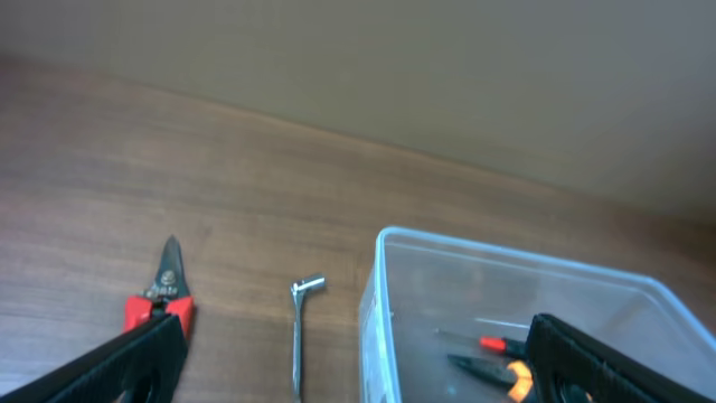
Say which is nearer to the lens: the spot at (578, 190) or the spot at (170, 109).
The spot at (170, 109) is nearer the lens.
What's the camera's distance to the spot at (184, 377)?
Somewhere near 268 mm.
Let me know the depth of the spot at (351, 171).
Looks like 549 mm.
